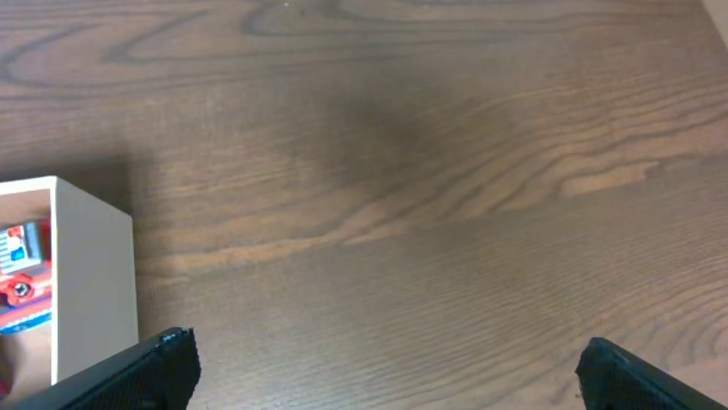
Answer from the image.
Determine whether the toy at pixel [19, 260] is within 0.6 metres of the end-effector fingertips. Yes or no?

yes

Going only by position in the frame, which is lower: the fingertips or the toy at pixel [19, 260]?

the fingertips

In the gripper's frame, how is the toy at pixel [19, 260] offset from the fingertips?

left 0.245 metres; down 0.067 metres; forward 0.159 metres

